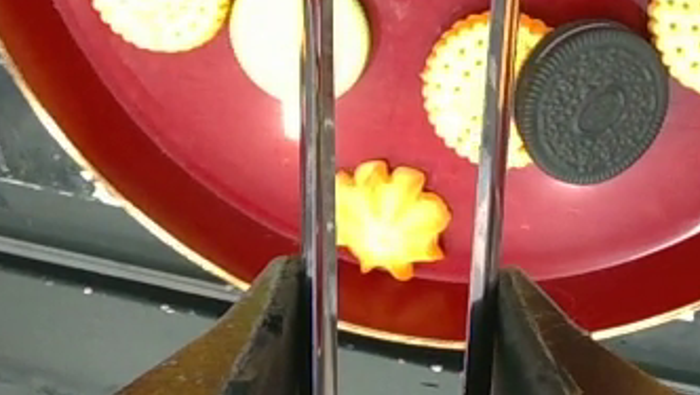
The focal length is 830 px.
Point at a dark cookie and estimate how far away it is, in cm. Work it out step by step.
Pixel: (593, 91)
Edge pixels: (591, 22), (591, 184)
Size in the image = 184 - 22 = 162 px
True size ≈ 4.7 cm
Depth = focal length · true size / size in the image = 830 · 4.7 / 162 = 24.1 cm
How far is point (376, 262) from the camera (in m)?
0.288
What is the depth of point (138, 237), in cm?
34.0
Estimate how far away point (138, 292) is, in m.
0.340
